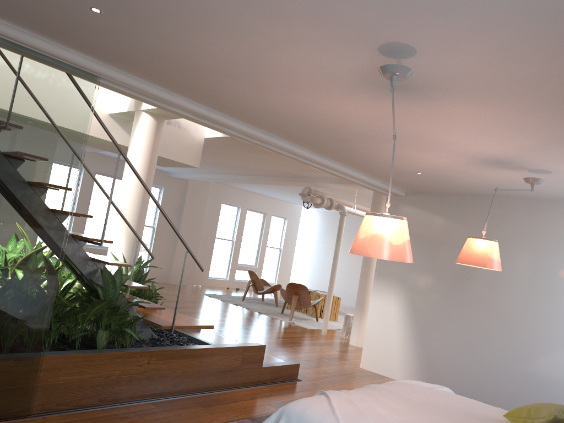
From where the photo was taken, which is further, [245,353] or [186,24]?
[245,353]

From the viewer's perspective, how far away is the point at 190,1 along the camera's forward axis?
214cm

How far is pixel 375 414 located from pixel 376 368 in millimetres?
3790

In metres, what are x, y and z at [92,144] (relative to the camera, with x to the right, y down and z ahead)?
(-2.45, -0.88, 6.34)

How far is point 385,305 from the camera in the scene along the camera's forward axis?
20.5 ft

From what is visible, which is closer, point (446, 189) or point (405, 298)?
point (446, 189)

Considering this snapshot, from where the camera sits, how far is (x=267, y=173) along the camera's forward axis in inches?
364

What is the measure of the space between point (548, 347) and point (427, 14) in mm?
4309

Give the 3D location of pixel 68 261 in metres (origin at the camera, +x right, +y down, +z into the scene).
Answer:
(-1.67, 0.39, 3.82)

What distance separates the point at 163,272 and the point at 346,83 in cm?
1022

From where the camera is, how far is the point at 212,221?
13263mm

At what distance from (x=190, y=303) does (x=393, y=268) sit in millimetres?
4641

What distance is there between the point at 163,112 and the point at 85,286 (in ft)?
6.91

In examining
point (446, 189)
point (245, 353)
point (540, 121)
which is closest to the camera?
point (540, 121)

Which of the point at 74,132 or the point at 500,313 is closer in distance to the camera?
the point at 74,132

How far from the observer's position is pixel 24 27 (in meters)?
2.81

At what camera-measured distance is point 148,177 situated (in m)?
5.36

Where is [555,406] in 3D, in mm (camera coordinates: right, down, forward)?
(1492, 1062, 2665)

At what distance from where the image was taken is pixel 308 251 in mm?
16078

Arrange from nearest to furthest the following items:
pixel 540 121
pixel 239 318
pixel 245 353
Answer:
1. pixel 540 121
2. pixel 245 353
3. pixel 239 318

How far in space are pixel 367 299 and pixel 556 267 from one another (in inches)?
131

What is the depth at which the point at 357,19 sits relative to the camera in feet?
6.74

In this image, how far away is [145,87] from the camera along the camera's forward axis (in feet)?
11.3
